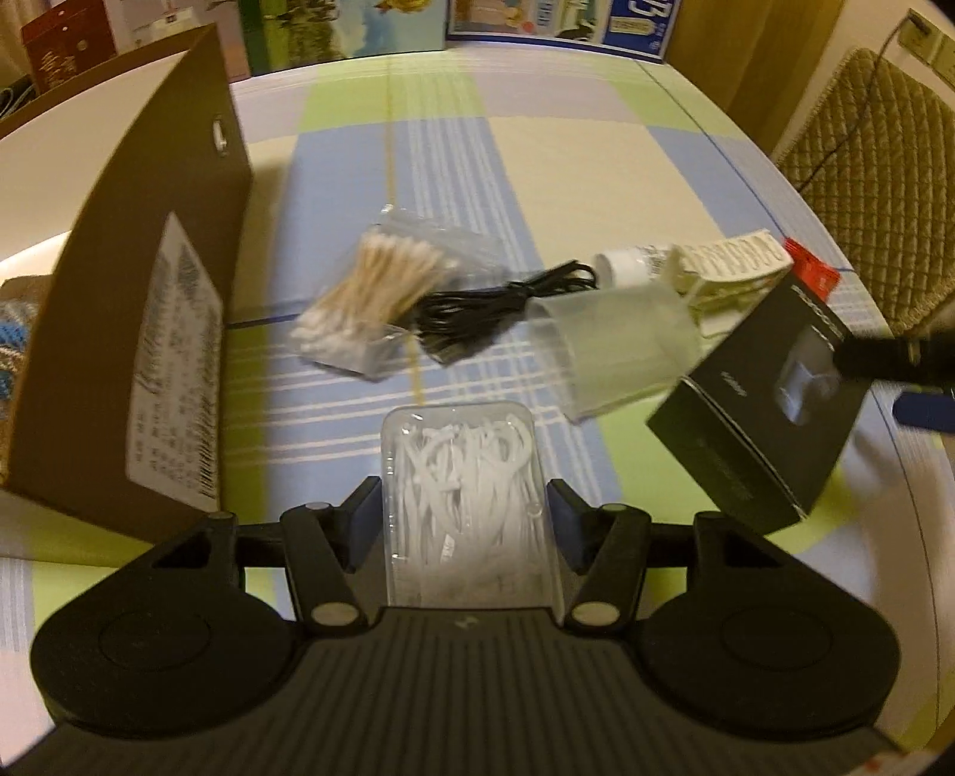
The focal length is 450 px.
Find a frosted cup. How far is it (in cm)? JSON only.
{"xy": [604, 348], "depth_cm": 18.5}
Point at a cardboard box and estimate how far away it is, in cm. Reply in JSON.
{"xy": [761, 421], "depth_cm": 14.8}
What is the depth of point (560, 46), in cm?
41.3
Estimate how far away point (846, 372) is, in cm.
16.4
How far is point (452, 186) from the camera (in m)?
0.263
